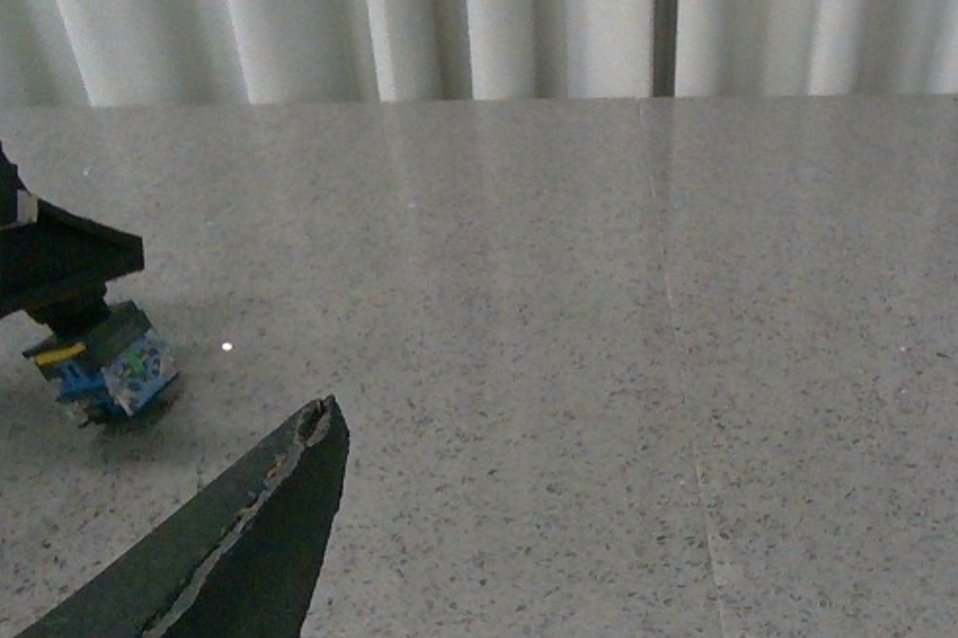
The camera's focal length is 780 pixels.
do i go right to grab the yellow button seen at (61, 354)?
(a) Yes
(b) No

b

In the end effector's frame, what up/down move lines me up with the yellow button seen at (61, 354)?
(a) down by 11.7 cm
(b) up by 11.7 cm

a

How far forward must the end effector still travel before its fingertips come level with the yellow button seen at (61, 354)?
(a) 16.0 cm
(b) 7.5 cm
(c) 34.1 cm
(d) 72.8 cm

a

